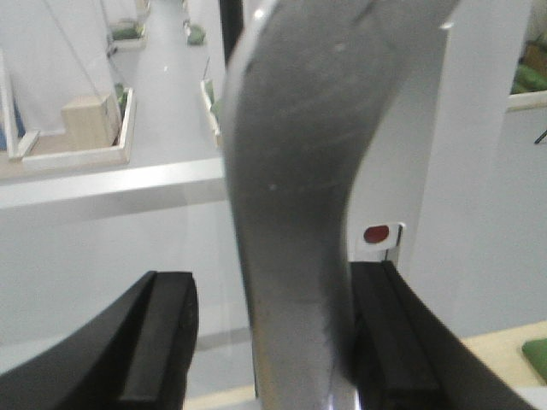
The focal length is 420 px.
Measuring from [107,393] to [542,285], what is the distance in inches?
63.35

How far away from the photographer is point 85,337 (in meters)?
0.08

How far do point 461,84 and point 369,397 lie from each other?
0.676 feet

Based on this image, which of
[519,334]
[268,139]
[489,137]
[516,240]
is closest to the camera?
[268,139]

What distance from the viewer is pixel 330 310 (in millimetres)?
89

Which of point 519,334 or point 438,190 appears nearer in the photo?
point 438,190

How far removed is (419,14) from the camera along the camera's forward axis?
66mm

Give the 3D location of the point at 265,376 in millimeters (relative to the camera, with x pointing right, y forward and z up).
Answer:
(1, 101, -45)

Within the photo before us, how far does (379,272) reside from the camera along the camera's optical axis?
0.10 metres

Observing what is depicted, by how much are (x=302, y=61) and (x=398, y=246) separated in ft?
0.80

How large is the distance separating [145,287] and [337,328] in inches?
1.86

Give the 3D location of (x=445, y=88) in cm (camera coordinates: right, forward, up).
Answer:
(10.4, 24.2, 5.6)

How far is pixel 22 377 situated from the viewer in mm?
69

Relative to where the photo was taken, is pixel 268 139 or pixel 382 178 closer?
pixel 268 139

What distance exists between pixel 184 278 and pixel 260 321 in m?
0.03

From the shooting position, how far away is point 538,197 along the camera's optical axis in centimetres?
179.6

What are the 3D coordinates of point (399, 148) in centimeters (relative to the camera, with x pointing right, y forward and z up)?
(8.3, 25.7, 2.3)

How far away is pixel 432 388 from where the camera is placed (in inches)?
2.82

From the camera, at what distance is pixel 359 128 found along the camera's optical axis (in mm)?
66

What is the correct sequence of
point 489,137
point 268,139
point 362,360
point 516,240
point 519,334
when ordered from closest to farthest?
1. point 268,139
2. point 362,360
3. point 489,137
4. point 519,334
5. point 516,240

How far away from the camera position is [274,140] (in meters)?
0.07

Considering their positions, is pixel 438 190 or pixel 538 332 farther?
pixel 538 332
